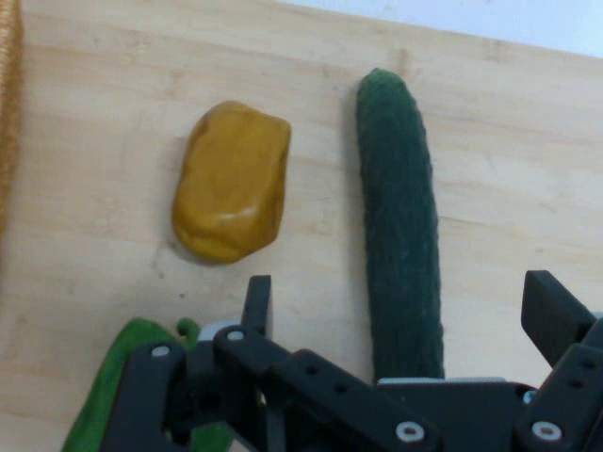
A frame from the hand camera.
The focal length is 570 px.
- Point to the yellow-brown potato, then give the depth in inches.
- (x=231, y=184), 11.2in
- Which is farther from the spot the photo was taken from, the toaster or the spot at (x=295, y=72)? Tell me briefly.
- I can't find the toaster in this picture.
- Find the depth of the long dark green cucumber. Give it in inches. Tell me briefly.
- Around 11.7in.
